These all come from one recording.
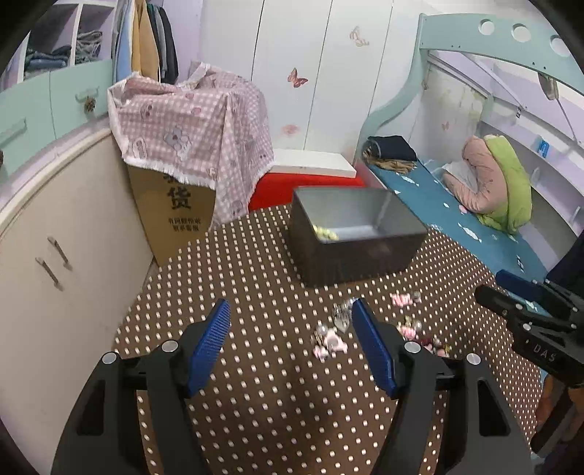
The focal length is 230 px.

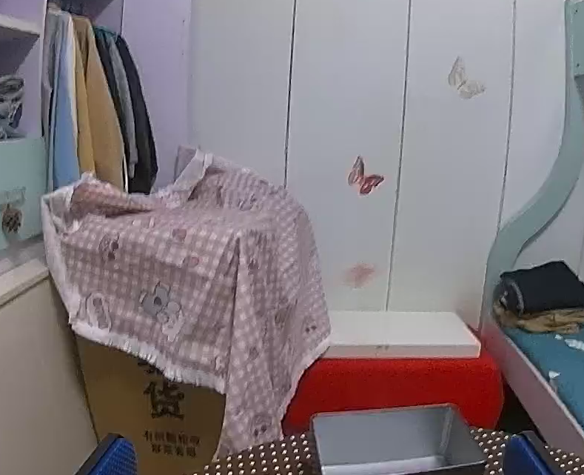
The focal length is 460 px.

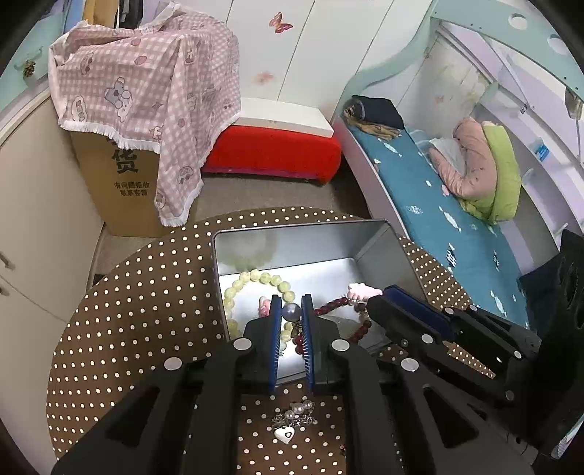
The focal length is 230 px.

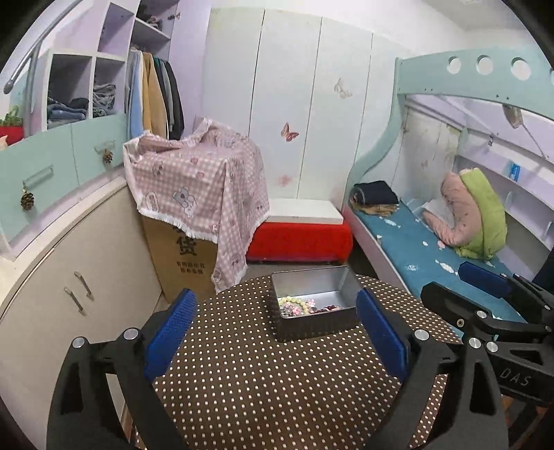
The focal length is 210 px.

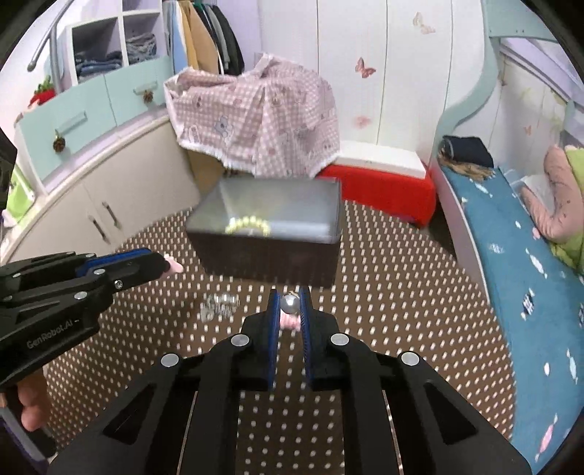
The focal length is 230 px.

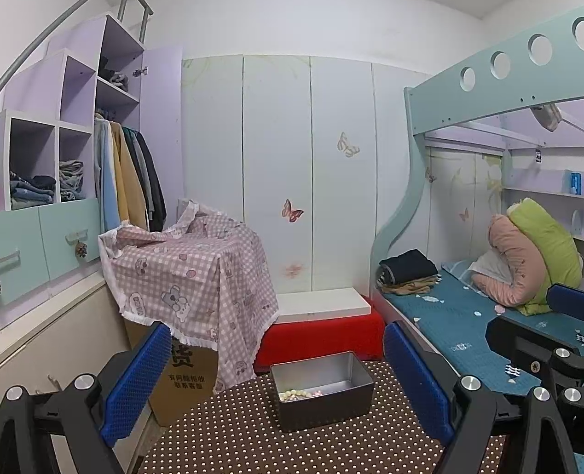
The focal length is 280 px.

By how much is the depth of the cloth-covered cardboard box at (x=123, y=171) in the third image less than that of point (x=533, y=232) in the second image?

0.976 m

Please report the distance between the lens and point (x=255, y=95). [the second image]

1.560 m

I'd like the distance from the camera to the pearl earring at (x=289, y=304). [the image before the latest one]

0.120 m

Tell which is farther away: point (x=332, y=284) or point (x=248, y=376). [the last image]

point (x=332, y=284)

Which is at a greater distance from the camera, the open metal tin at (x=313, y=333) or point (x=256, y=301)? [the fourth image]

point (x=256, y=301)

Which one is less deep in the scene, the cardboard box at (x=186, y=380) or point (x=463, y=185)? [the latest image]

the cardboard box at (x=186, y=380)

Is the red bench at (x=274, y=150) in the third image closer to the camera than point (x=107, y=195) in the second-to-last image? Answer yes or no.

no

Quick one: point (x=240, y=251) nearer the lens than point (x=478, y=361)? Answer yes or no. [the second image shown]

yes

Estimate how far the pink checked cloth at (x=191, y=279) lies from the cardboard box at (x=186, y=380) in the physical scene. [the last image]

0.465 m

